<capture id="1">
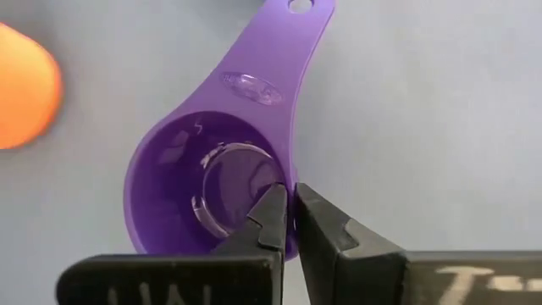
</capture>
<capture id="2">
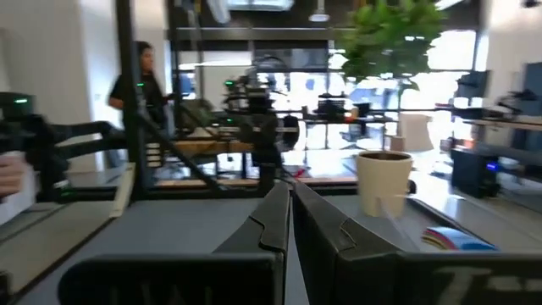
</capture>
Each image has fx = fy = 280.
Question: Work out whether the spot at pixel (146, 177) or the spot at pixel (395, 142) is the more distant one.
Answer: the spot at pixel (395, 142)

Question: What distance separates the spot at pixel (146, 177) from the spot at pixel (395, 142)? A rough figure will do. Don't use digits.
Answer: five hundred twenty-four centimetres

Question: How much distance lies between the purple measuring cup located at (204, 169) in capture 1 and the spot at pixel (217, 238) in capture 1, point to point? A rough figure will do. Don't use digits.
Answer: three centimetres

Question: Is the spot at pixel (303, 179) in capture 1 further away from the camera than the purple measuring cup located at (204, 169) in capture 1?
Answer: yes

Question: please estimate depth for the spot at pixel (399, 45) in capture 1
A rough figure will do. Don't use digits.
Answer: sixteen centimetres

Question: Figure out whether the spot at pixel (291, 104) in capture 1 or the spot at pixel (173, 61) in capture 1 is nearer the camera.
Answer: the spot at pixel (291, 104) in capture 1

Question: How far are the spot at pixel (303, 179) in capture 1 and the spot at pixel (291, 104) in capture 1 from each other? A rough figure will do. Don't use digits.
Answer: seven centimetres

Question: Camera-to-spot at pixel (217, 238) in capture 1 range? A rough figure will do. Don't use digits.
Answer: thirteen centimetres

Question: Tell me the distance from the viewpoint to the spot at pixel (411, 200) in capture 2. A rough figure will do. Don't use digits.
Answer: seventy-two centimetres

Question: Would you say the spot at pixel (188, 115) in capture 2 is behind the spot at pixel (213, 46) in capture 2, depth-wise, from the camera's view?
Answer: no

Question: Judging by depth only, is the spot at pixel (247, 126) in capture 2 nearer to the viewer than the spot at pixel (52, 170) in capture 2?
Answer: yes

